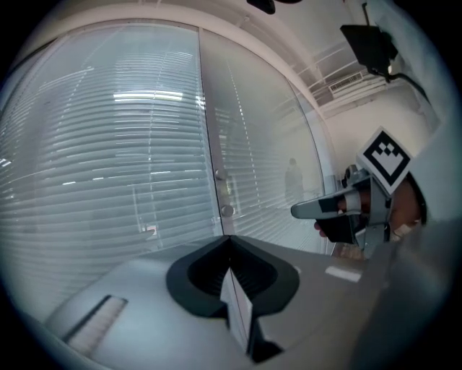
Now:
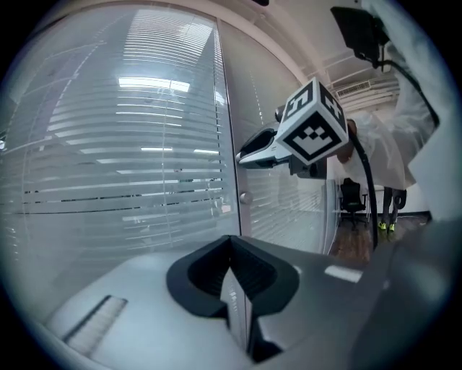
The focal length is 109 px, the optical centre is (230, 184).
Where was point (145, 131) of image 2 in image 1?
[133, 147]
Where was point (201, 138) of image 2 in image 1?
[184, 147]
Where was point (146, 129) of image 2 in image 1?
[134, 145]
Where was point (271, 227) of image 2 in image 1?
[261, 228]
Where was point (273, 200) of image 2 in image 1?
[261, 201]
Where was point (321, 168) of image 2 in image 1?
moved
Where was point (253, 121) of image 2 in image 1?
[238, 124]
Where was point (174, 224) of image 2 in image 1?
[163, 227]
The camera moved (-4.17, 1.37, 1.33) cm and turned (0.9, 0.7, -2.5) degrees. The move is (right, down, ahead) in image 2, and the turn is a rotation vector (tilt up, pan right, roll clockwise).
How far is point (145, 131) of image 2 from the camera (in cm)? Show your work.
In image 1: (133, 147)
Lens distortion: too large to triangulate
Depth by eye ~ 15.7 cm
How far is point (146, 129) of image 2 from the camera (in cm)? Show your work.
In image 1: (134, 145)
Lens distortion: too large to triangulate
Depth by eye ~ 15.9 cm
